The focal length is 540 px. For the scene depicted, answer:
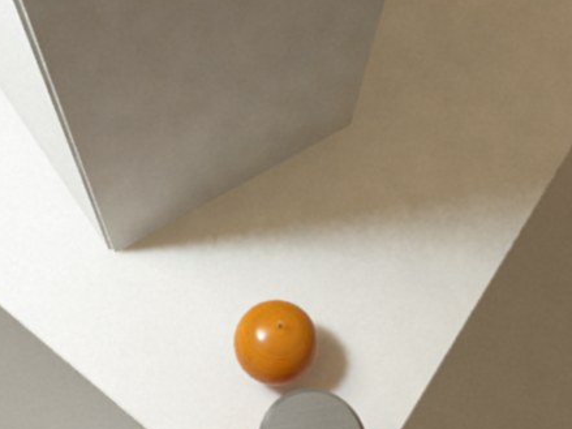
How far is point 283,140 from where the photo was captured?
1.927 ft

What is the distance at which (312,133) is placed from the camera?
0.617m

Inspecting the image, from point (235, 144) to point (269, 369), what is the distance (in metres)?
0.224

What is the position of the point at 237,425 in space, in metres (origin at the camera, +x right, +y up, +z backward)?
(-0.042, -0.182, -0.452)

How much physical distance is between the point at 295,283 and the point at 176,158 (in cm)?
16.7

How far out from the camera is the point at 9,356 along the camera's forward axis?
4.239ft

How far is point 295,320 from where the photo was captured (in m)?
0.442

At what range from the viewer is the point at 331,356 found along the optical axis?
495 mm

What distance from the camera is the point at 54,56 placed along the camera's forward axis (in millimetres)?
340

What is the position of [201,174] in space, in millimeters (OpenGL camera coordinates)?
(-84, 39, -534)

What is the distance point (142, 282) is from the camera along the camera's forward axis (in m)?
0.520

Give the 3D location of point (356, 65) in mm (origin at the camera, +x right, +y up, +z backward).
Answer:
(72, 152, -575)

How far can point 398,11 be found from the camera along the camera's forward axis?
2.589 ft

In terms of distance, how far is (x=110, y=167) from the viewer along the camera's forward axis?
0.443m
